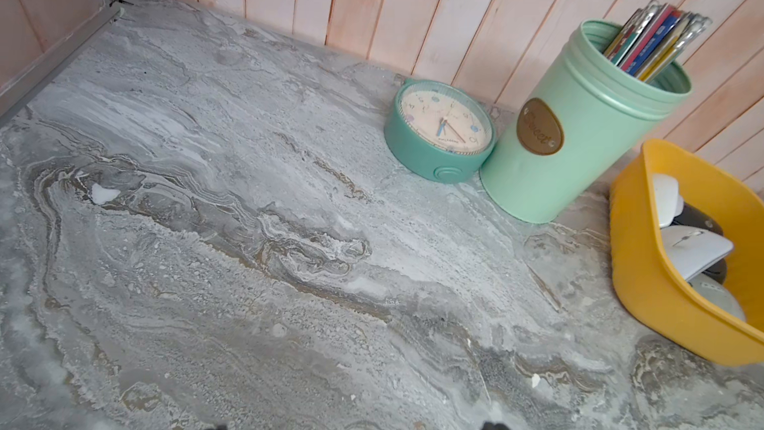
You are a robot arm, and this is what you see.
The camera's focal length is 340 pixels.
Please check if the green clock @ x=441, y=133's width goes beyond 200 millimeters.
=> no
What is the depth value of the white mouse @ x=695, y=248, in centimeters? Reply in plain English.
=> The camera is separated from the white mouse @ x=695, y=248 by 33.0 centimeters.
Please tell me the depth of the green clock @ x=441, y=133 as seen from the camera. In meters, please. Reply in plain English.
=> The green clock @ x=441, y=133 lies at roughly 0.364 meters from the camera.
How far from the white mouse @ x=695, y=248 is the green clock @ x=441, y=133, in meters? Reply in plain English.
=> The estimated distance from the white mouse @ x=695, y=248 to the green clock @ x=441, y=133 is 0.269 meters.
